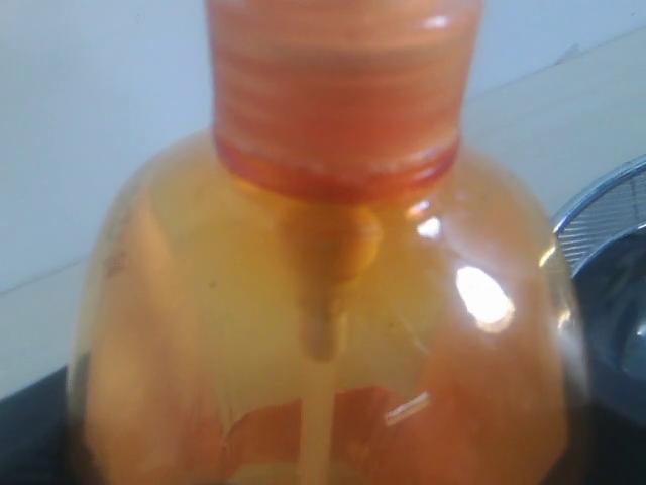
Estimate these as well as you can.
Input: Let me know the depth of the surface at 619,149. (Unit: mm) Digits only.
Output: 332
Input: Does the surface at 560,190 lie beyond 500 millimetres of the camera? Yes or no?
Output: No.
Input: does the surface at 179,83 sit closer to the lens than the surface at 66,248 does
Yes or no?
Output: Yes.
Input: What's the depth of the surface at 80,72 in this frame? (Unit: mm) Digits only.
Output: 257
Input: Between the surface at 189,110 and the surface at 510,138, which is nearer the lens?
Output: surface at 189,110
